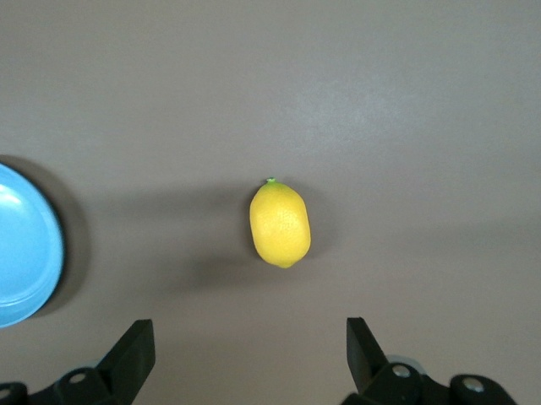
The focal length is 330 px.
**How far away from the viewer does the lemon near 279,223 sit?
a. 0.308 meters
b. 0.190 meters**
a

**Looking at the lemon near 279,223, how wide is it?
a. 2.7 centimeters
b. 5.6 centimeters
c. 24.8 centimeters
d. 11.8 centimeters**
b

